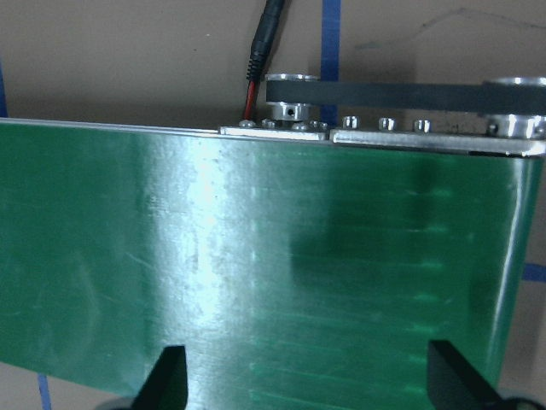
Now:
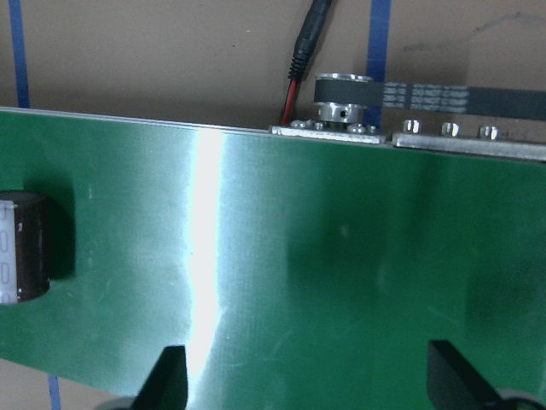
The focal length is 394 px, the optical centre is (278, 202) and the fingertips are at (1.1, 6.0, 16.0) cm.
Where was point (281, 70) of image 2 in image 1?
[240, 72]
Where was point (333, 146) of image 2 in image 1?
[276, 144]
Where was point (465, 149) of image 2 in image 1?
[396, 142]
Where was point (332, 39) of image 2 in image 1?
[287, 40]
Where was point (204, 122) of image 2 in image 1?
[169, 124]
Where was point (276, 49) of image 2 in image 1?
[235, 52]
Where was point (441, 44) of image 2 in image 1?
[390, 42]
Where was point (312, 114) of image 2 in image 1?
[268, 113]
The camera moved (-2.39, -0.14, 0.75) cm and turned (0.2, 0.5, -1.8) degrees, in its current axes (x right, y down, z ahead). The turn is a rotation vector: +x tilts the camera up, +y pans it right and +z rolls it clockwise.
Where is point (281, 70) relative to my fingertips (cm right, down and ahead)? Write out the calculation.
Match in image 1: (240, 72)
Lens distortion: small
With the camera's turn undone = (240, 72) rotated by (-0.2, -0.5, 1.8) degrees = (241, 72)
Parallax in x = 241 - 281 = -40 px
Pixels from centre = 241 - 278 = -37 px
Depth = (focal length · move right - pixels from centre · move ahead) / parallax = (394 · (-2.39) - (-37) · 0.75) / (-40) = (-941.66 - (-27.75)) / (-40) = -913.91 / (-40) = 22.8 cm
Right of the camera = (x - centre x) · depth / focal length = (281 - 278) · 22.8 / 394 = 0.2 cm
Down from the camera = (y - centre y) · depth / focal length = (70 - 202) · 22.8 / 394 = -7.6 cm
From the fingertips = (right, down, depth) - fingertips = (0.2, -7.6, 22.8) - (1.1, 6.0, 16.0) = (-0.9, -13.6, 6.8) cm
Would closing now pinch that exact spot? no
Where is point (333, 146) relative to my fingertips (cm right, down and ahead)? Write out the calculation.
Match in image 1: (276, 144)
Lens distortion: small
With the camera's turn undone = (276, 144) rotated by (-0.2, -0.5, 1.8) degrees = (274, 145)
Parallax in x = 274 - 333 = -59 px
Pixels from centre = 274 - 278 = -4 px
Depth = (focal length · move right - pixels from centre · move ahead) / parallax = (394 · (-2.39) - (-4) · 0.75) / (-59) = (-941.66 - (-3)) / (-59) = -938.66 / (-59) = 15.9 cm
Right of the camera = (x - centre x) · depth / focal length = (333 - 278) · 15.9 / 394 = 2.2 cm
Down from the camera = (y - centre y) · depth / focal length = (146 - 202) · 15.9 / 394 = -2.3 cm
From the fingertips = (right, down, depth) - fingertips = (2.2, -2.3, 15.9) - (1.1, 6.0, 16.0) = (1.1, -8.3, -0.1) cm
Would closing now pinch that exact spot? no
